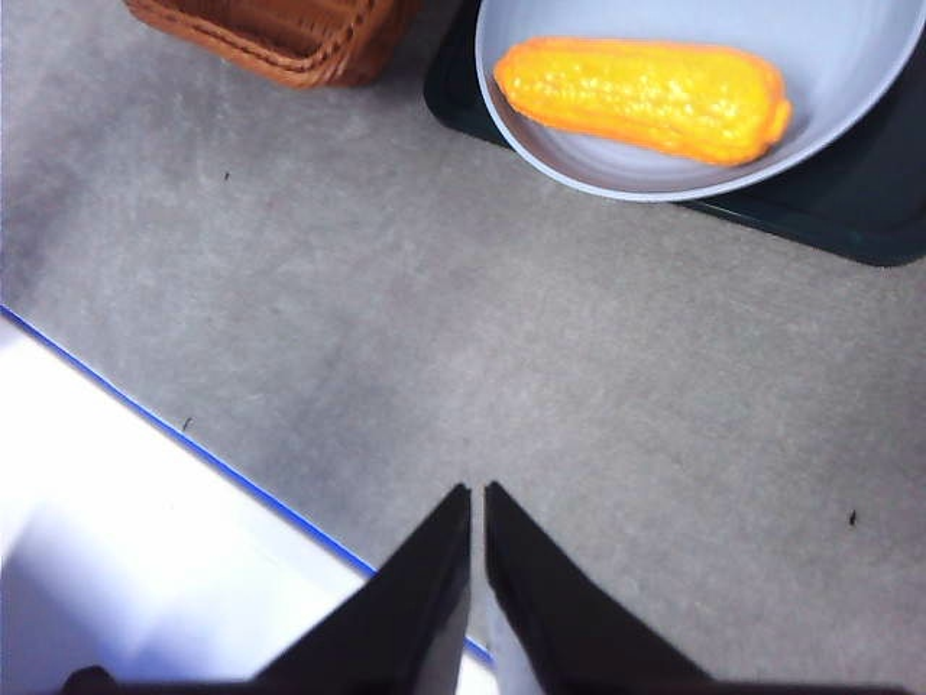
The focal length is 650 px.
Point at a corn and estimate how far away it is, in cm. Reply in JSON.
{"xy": [644, 99], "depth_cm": 28.2}
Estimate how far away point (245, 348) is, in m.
0.39
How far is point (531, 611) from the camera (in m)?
0.08
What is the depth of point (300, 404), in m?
0.37
